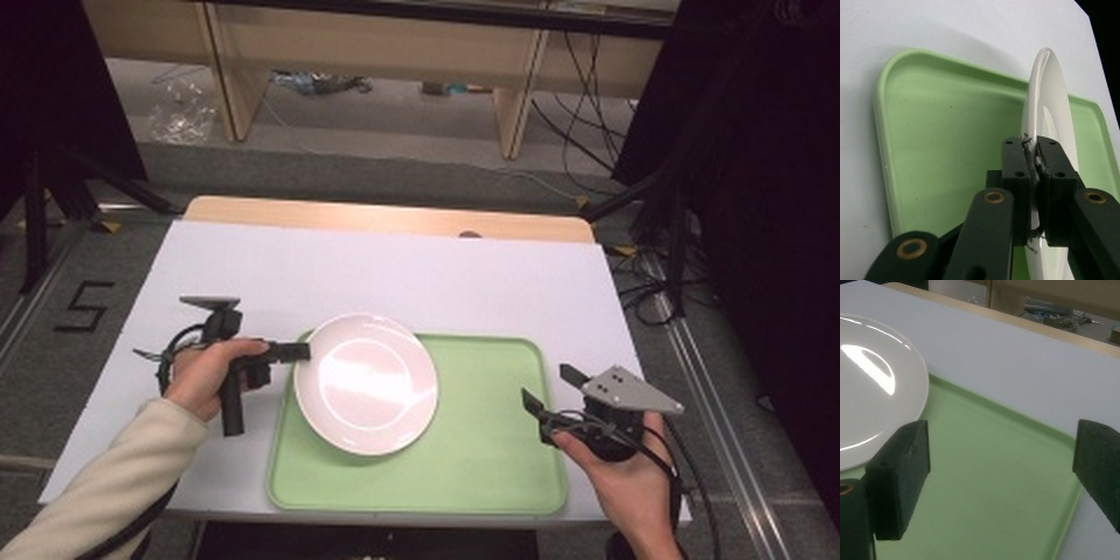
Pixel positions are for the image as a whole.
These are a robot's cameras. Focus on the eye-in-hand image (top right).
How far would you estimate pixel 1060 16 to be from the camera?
0.423 m

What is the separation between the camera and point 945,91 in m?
0.176

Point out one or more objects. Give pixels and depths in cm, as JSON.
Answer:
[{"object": "plate", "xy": [1049, 92], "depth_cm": 22.0}, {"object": "tray", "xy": [936, 134], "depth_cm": 16.1}]

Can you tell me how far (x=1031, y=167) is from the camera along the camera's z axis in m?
0.098

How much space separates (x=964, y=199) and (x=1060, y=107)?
0.425 feet

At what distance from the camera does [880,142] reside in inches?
4.92

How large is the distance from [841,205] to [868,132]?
0.119 ft

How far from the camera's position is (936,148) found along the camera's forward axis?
15.9cm

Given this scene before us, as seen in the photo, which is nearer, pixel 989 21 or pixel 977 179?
pixel 977 179

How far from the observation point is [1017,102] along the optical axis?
9.61 inches

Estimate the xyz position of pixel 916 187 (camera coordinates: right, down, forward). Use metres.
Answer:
(-0.034, 0.026, 0.143)

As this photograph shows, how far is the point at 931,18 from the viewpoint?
18.6cm

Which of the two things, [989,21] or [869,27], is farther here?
[989,21]

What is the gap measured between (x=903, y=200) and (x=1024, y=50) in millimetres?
220

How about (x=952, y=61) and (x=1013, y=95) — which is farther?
(x=1013, y=95)

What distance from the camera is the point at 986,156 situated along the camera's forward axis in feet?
0.629

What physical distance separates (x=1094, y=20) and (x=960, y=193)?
1087 mm

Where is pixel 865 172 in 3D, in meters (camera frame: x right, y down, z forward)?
(-0.054, 0.015, 0.126)
